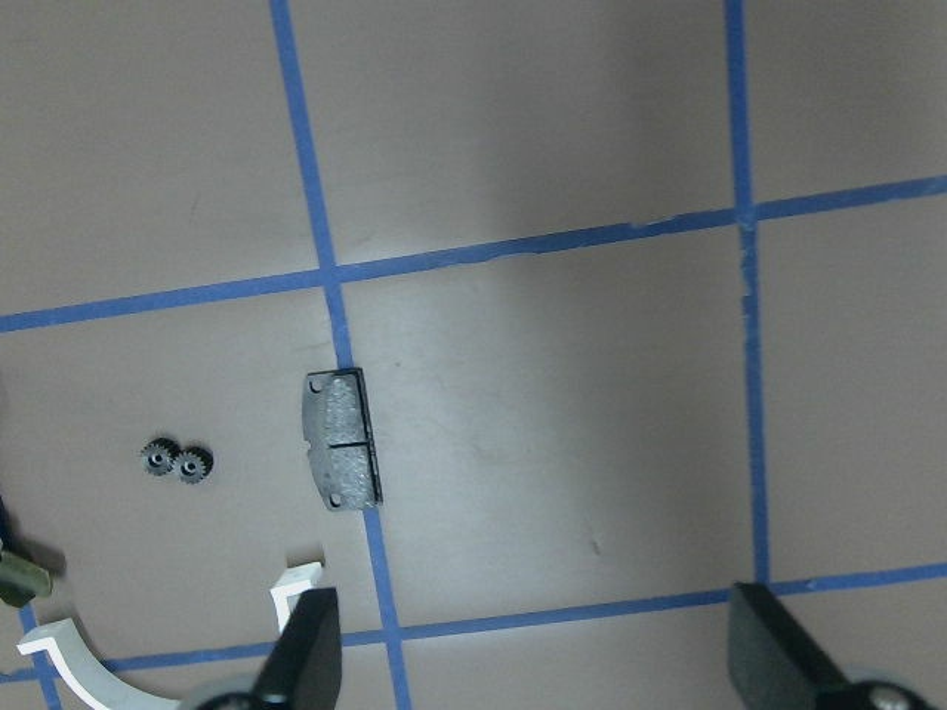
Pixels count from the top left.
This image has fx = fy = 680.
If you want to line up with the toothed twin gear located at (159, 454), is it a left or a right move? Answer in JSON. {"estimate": "left"}
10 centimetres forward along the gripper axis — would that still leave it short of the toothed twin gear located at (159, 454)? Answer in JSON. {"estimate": true}
